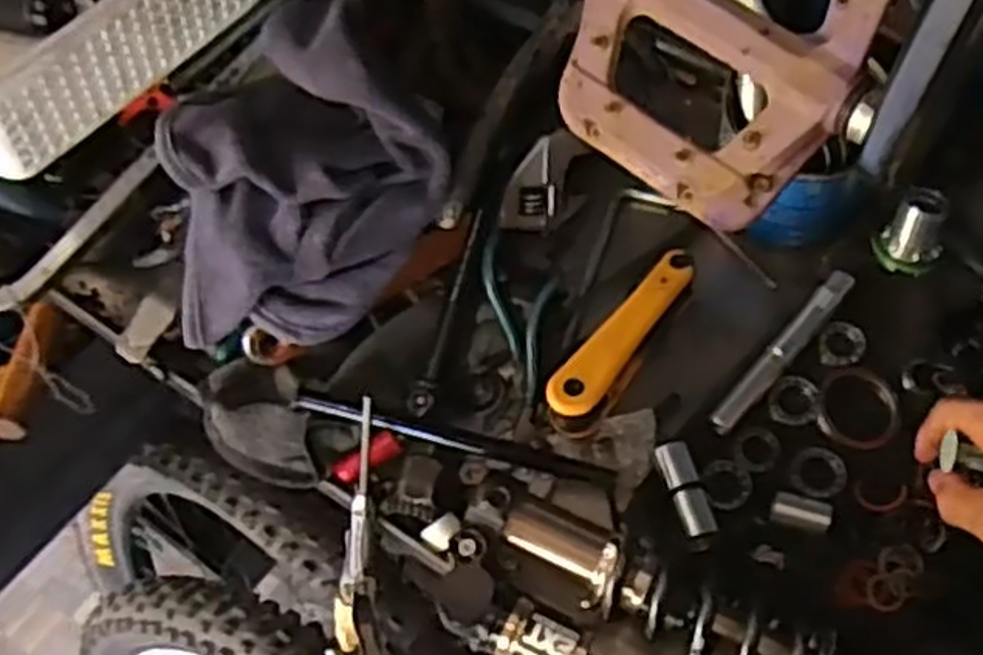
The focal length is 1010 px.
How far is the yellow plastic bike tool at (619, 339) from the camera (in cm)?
60.0
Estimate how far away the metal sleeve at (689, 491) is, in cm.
57.3
